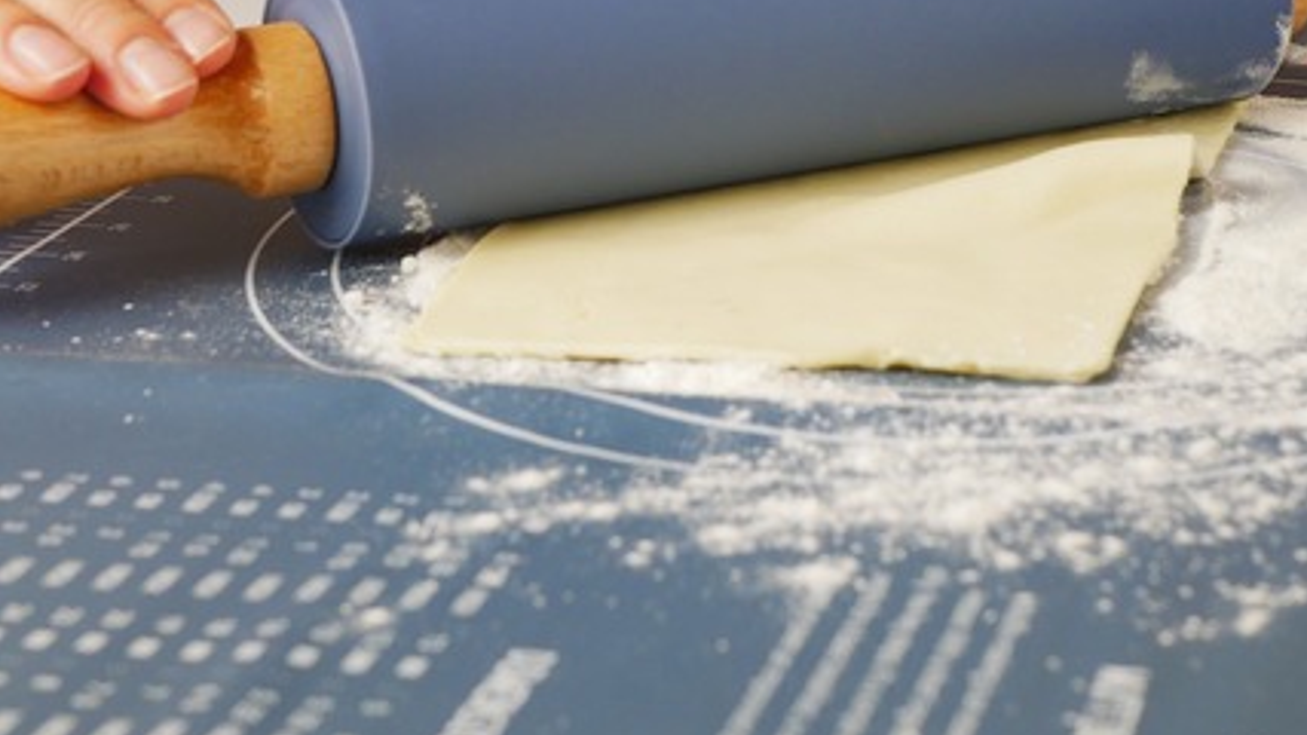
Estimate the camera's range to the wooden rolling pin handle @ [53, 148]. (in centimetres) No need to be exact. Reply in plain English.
Along the camera's viewing axis, the wooden rolling pin handle @ [53, 148] is 79 cm out.
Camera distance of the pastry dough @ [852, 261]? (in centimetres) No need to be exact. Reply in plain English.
Looking through the camera, the pastry dough @ [852, 261] is about 80 cm away.
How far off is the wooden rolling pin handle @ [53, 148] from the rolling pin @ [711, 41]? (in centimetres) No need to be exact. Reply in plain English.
In the real scene, the rolling pin @ [711, 41] and the wooden rolling pin handle @ [53, 148] are separated by 13 cm, point to point.
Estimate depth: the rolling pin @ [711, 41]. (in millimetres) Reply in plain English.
Measured from the camera, the rolling pin @ [711, 41] is 829 mm away.
